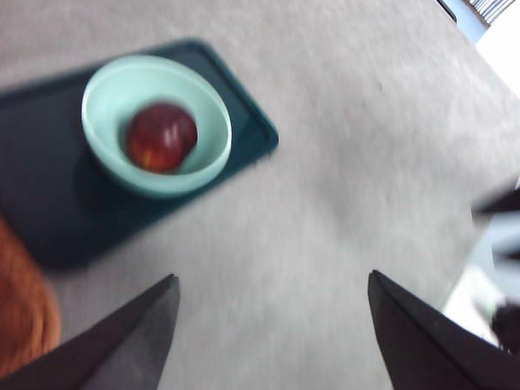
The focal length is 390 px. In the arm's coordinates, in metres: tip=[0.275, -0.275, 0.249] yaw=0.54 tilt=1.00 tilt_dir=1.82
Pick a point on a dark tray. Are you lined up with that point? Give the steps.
Dark tray: pixel (67, 210)
Going straight down, the gripper lands at: (159, 380)
Gap right in the image ≈ -0.093 m
Gap up in the image ≈ 0.117 m
Image right, in the arm's axes = (cos(yaw), sin(yaw)) = (cos(0.54), sin(0.54)) = (0.858, 0.514)
Image up, in the arm's axes = (-sin(yaw), cos(yaw)) = (-0.514, 0.858)
Move = gap right · image right + gap up · image up = -0.093 · (0.858, 0.514) + 0.117 · (-0.514, 0.858) = (-0.140, 0.053) m
Goal = tip + move = (0.275, -0.275) + (-0.140, 0.053) = (0.135, -0.222) m
Distance to move = √((-0.140)² + 0.053²) = 0.150 m
Lined up (within 0.02 m)? 0.150 ≥ 0.02, so no
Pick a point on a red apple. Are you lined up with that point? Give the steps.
Red apple: pixel (162, 136)
Going straight down, the gripper lands at: (159, 380)
Gap right in the image ≈ -0.035 m
Gap up in the image ≈ 0.175 m
Image right, in the arm's axes = (cos(yaw), sin(yaw)) = (cos(0.54), sin(0.54)) = (0.858, 0.514)
Image up, in the arm's axes = (-sin(yaw), cos(yaw)) = (-0.514, 0.858)
Move = gap right · image right + gap up · image up = -0.035 · (0.858, 0.514) + 0.175 · (-0.514, 0.858) = (-0.120, 0.132) m
Goal = tip + move = (0.275, -0.275) + (-0.120, 0.132) = (0.155, -0.143) m
Distance to move = √((-0.120)² + 0.132²) = 0.178 m
Lined up (within 0.02 m)? 0.178 ≥ 0.02, so no
